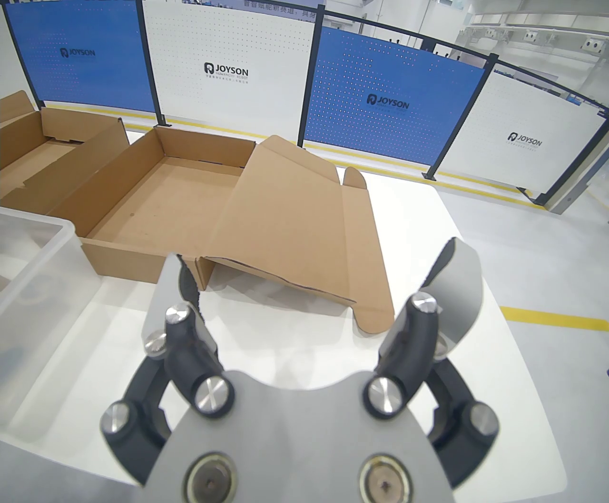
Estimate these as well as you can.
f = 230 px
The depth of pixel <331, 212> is 1.4 feet.
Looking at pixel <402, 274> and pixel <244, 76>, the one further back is pixel <244, 76>.
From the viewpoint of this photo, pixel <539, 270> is 5.4 feet away.
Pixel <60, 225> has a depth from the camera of 0.7 feet.
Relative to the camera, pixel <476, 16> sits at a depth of 7.6 feet.
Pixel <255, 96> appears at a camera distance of 7.0 feet.
